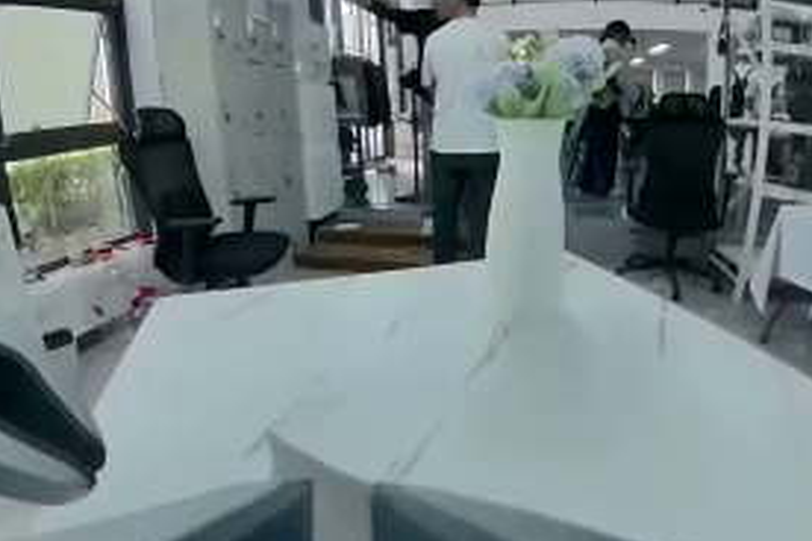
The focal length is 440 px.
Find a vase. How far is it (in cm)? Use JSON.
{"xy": [525, 254], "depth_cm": 47.7}
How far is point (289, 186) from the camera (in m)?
3.13
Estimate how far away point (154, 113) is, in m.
1.94
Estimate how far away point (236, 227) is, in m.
2.58
